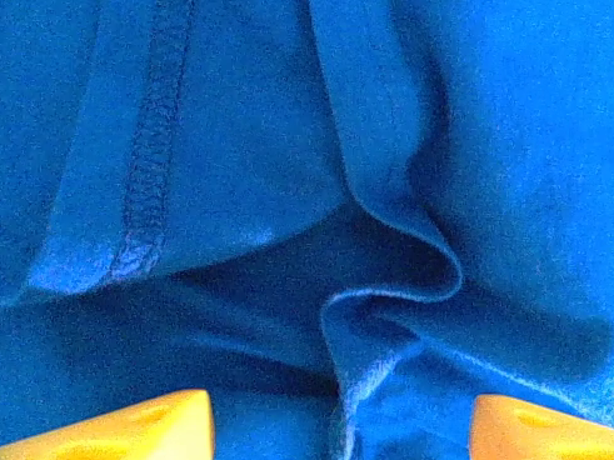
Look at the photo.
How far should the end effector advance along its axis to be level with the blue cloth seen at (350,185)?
0.029 m
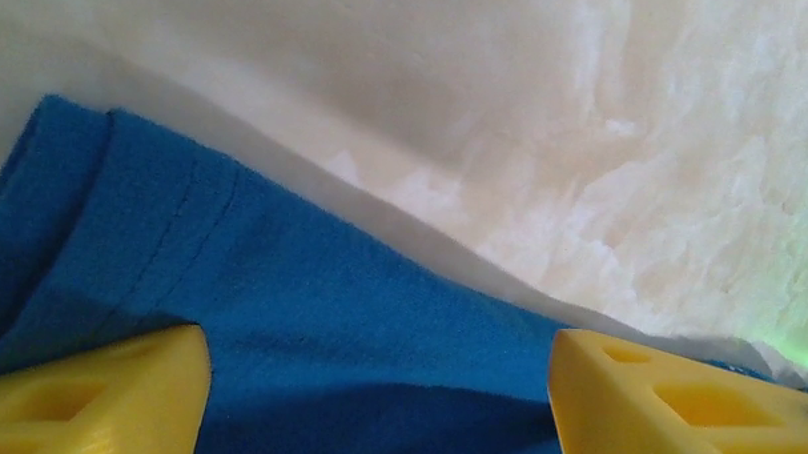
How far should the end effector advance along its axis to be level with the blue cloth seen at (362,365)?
0.015 m
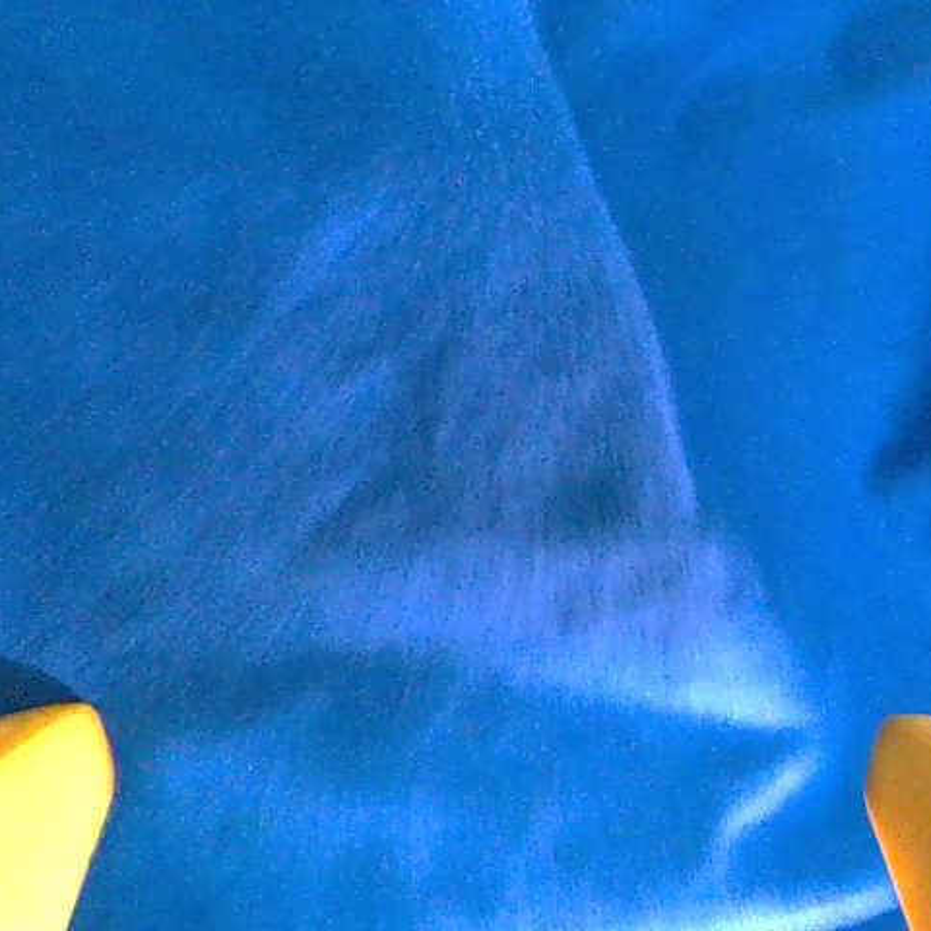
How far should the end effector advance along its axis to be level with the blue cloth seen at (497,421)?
0.033 m
